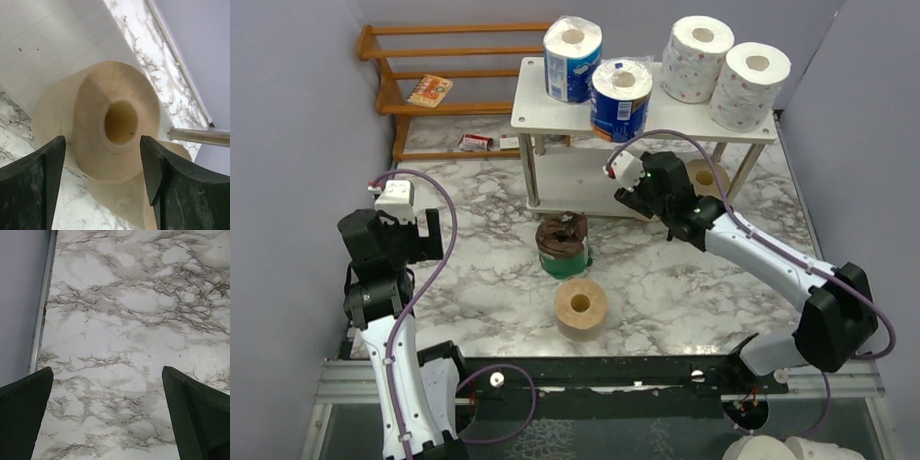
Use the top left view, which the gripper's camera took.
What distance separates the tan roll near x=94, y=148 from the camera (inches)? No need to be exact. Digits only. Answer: 6
